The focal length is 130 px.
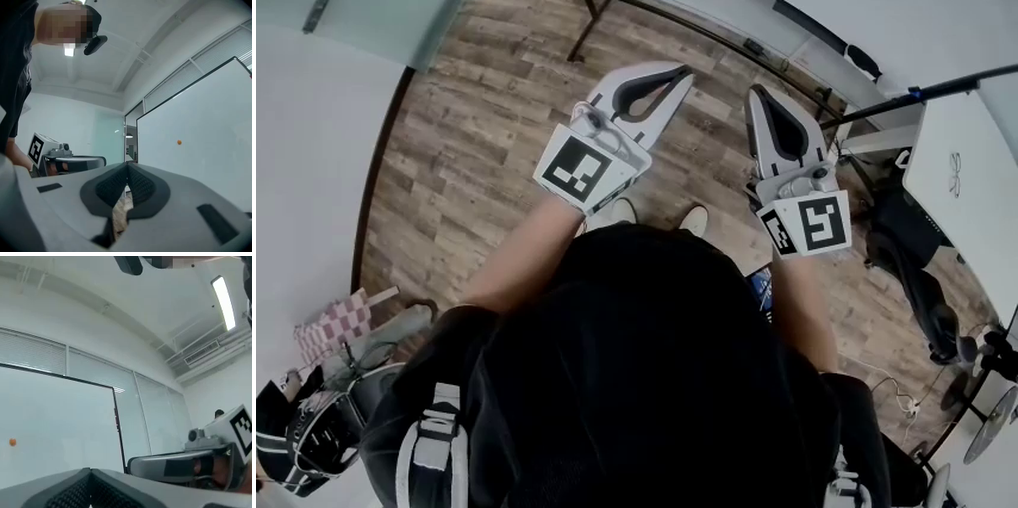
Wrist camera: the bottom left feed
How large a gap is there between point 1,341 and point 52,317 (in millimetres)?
732

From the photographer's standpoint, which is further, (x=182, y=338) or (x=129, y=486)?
(x=182, y=338)

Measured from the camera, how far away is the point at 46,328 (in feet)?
3.950

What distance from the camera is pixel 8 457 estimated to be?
1.029 ft

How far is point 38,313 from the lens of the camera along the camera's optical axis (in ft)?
3.995

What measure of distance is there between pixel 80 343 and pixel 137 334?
1.715 m

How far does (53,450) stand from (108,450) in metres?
0.339

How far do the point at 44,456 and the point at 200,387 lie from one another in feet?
12.734

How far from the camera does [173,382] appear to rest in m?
3.336

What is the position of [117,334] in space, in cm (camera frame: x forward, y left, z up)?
(225.9, 12.5, 83.5)

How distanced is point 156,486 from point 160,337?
3.104 metres

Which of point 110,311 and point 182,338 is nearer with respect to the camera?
point 110,311

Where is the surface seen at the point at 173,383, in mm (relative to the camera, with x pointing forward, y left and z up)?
(3259, -1178, -22)

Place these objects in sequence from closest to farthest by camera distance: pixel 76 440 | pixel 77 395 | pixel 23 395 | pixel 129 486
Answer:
pixel 129 486 → pixel 23 395 → pixel 76 440 → pixel 77 395

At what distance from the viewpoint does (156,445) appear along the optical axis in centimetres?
169.4

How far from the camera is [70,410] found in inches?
25.06

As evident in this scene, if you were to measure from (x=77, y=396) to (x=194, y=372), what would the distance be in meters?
3.393

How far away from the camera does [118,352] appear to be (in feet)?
6.520

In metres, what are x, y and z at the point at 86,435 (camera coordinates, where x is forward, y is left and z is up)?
(0.636, 0.211, -0.299)

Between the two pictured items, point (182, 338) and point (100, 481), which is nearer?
point (100, 481)

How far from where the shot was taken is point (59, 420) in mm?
564

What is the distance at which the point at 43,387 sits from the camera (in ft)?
1.903

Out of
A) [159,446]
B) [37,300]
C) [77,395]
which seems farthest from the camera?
[159,446]
